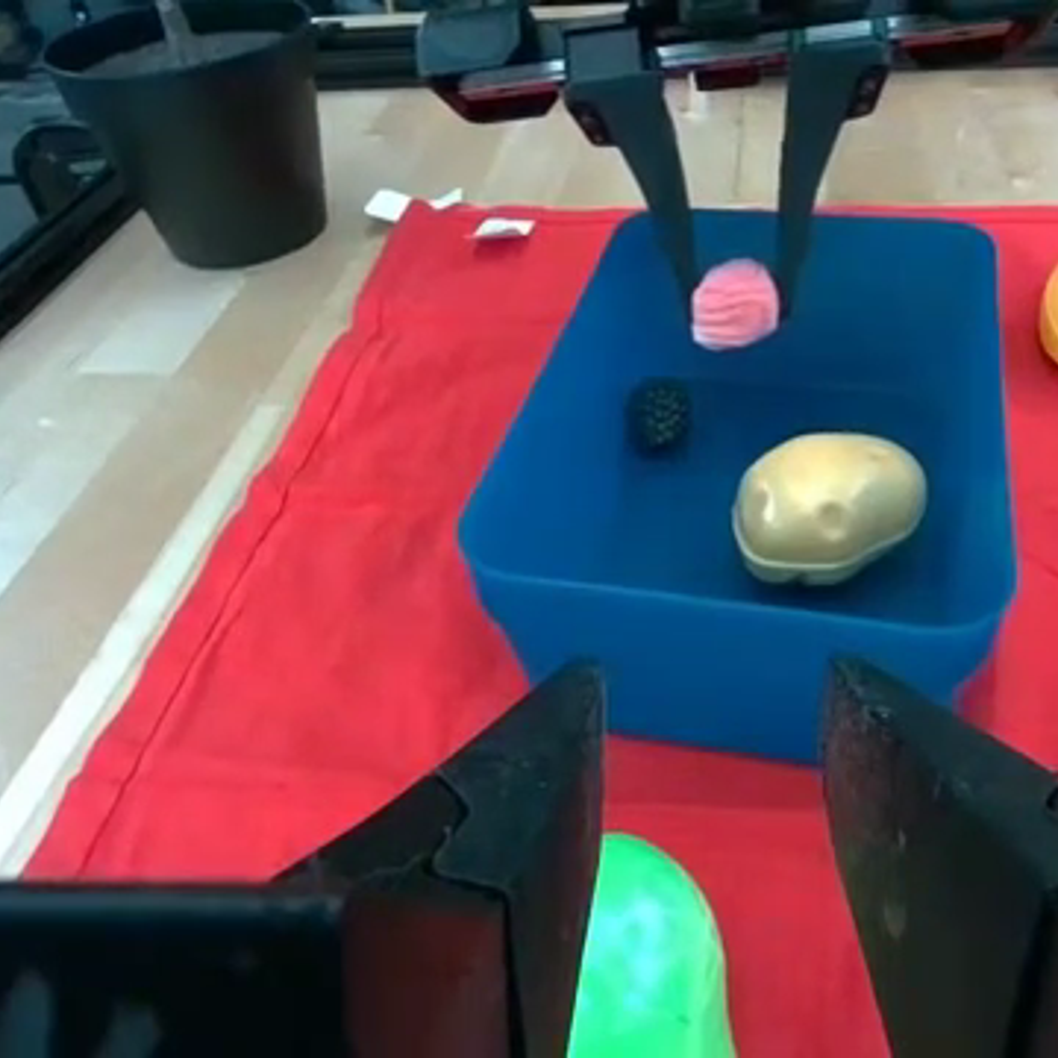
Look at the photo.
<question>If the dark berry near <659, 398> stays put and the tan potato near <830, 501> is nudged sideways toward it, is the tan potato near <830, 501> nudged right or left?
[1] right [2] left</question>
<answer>[2]</answer>
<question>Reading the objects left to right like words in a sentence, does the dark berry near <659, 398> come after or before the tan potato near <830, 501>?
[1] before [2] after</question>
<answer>[1]</answer>
